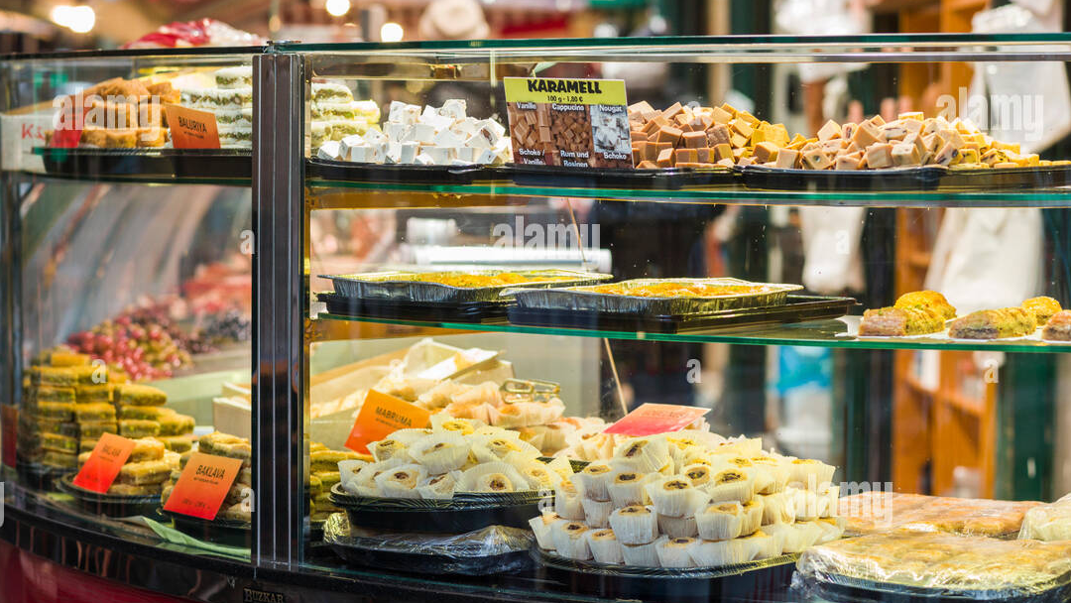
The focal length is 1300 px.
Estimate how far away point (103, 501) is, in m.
2.895
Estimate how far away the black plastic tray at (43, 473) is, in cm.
312.1
